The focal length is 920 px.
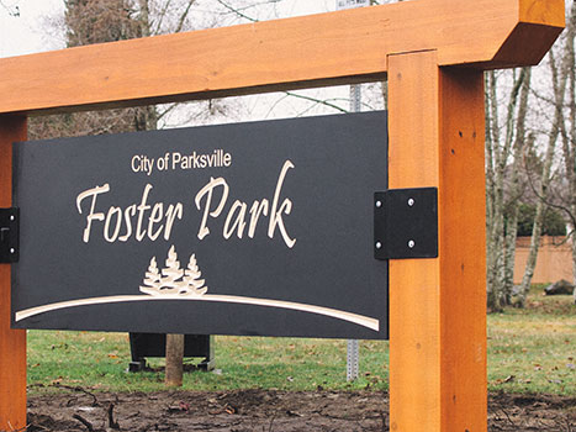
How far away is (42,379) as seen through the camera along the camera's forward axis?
29.3ft

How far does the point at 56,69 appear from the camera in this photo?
533 cm

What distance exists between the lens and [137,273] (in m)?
5.06

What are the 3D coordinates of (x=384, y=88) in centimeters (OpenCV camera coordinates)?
(194, -257, 1865)

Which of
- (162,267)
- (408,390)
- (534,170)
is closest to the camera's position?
(408,390)

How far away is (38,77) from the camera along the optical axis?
5.40 metres

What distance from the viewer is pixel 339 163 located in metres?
4.42

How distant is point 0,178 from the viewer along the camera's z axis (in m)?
5.63

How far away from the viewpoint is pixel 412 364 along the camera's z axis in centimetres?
411

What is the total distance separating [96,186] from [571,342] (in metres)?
10.2

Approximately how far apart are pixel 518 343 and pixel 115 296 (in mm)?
9586

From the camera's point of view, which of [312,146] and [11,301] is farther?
[11,301]

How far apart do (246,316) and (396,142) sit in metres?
1.18

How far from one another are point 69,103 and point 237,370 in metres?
5.23

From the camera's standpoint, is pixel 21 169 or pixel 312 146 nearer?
pixel 312 146

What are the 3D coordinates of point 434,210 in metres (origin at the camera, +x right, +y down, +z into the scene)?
(0.65, -0.02, 4.09)

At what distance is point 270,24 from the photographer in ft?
15.1

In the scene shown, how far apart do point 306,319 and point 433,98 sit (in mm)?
1207

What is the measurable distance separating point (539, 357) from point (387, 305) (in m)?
8.05

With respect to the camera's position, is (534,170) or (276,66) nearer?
(276,66)

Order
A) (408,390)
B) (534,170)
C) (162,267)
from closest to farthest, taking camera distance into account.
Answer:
(408,390)
(162,267)
(534,170)

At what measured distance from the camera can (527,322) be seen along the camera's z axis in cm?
1822

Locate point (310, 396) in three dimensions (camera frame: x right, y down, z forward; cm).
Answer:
(18, 148, 753)
